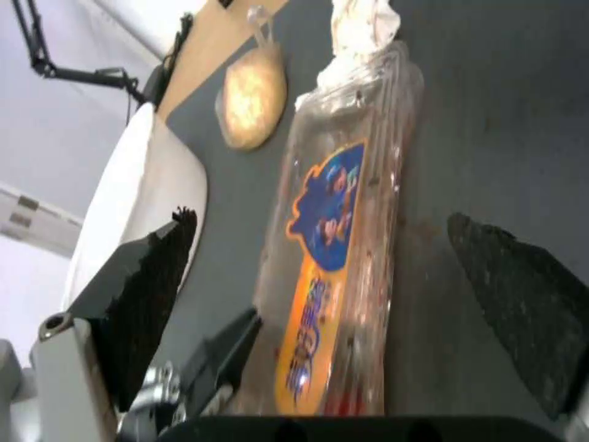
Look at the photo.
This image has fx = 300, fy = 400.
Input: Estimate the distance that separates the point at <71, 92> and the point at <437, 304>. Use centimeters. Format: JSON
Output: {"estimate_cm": 117.3}
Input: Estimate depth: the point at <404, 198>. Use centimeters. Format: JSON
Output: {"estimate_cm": 18.6}
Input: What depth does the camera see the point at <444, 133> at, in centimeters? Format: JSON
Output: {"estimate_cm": 17.9}
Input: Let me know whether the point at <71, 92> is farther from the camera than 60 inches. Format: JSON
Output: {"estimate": false}
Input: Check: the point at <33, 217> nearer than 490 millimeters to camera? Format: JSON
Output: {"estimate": false}
